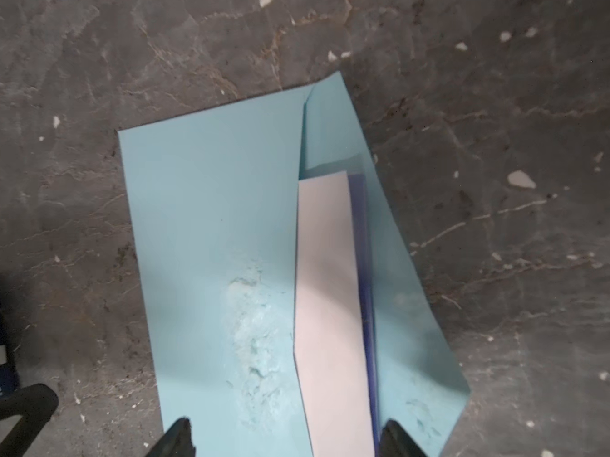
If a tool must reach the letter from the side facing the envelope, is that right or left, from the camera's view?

left

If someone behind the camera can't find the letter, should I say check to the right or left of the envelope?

right

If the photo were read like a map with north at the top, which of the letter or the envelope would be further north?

the envelope

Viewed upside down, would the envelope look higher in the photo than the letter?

no

